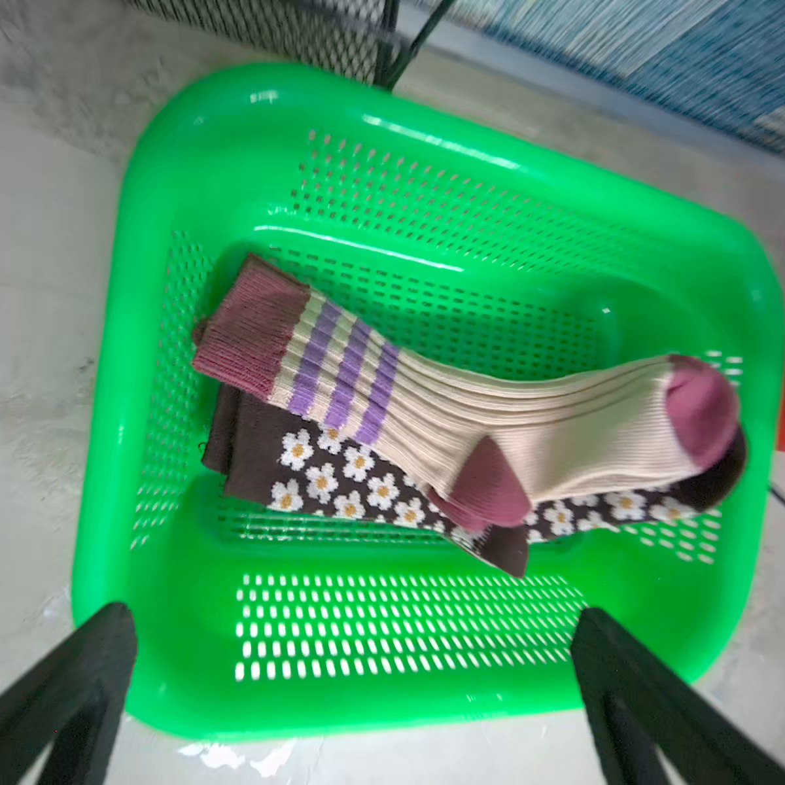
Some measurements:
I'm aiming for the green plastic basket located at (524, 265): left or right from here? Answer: Right
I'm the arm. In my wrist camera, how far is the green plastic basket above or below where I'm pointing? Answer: Up by 2.0 cm
